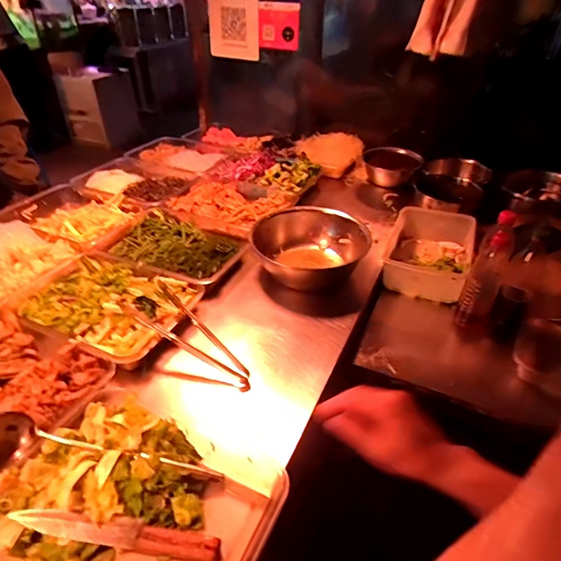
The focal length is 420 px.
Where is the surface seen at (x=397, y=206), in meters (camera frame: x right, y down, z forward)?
(0.380, -0.240, 1.356)

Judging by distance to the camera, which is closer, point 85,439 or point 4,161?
point 85,439

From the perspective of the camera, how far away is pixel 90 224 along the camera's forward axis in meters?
1.090

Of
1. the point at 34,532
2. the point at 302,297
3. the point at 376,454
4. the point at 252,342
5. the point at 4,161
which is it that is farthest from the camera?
the point at 4,161

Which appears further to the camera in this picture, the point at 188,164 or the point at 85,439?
the point at 188,164

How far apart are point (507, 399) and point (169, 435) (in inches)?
24.19

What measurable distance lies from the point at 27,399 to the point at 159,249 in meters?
0.474

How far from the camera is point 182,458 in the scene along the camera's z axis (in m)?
0.617

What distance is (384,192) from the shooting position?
4.645 ft

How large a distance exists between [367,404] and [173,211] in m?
0.898

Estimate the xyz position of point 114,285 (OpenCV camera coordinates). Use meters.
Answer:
(-0.375, 0.010, 0.942)

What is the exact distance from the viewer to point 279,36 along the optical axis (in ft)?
4.544

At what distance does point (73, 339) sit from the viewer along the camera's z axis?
75.9cm

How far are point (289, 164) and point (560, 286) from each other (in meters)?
0.874

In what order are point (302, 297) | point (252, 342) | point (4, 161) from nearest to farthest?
point (252, 342), point (302, 297), point (4, 161)

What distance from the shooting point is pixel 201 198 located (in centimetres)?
123.3

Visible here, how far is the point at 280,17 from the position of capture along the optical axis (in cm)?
131.8

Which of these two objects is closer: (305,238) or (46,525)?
(46,525)

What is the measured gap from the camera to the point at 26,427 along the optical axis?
0.602 m

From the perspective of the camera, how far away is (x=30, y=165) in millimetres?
1298

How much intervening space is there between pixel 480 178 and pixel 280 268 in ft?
3.119

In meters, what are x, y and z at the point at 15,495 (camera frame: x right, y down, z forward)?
(-0.354, 0.286, 0.557)

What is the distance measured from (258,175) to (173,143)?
0.408m
